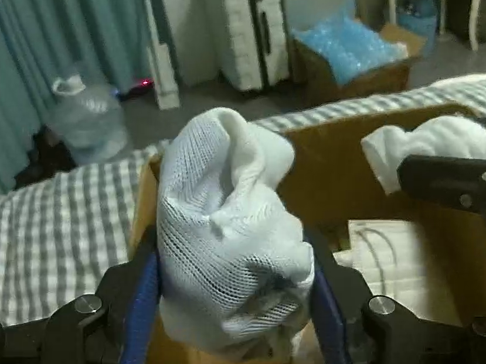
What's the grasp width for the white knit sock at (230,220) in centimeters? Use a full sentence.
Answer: The white knit sock at (230,220) is approximately 4cm in width.
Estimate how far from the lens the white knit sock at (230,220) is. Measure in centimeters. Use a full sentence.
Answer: The white knit sock at (230,220) sits 10cm from the camera.
